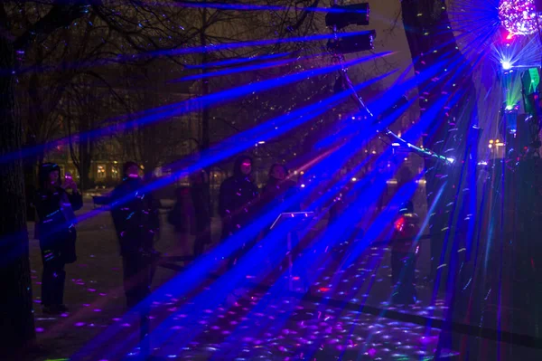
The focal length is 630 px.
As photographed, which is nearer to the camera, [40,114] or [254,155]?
[40,114]

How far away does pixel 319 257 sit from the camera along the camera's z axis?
481 inches

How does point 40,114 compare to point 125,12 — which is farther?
point 40,114

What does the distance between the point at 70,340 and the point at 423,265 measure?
820 cm

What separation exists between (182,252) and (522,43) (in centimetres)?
1326

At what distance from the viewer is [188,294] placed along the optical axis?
937 centimetres

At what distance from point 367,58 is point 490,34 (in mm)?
5144

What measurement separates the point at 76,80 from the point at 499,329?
2123 cm

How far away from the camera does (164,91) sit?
2930cm

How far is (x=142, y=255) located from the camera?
22.9 ft

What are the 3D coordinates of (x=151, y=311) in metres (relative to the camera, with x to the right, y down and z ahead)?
(-1.54, 1.69, 8.12)

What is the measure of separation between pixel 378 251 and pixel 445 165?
5.26 metres

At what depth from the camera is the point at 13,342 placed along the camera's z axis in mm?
5941

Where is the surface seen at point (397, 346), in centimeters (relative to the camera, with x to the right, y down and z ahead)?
(130, 171, 649)

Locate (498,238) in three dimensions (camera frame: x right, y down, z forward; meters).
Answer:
(4.00, 1.02, 11.09)

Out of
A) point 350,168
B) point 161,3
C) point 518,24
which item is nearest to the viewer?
point 161,3

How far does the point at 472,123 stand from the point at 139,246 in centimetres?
515

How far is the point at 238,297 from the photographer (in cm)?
907

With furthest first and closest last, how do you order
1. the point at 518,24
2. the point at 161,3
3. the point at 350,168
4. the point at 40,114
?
the point at 350,168 > the point at 40,114 > the point at 518,24 > the point at 161,3

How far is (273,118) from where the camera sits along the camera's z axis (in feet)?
83.3

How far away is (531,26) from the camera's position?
1393cm

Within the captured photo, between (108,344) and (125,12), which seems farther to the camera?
(125,12)

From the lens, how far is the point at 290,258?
8742 millimetres
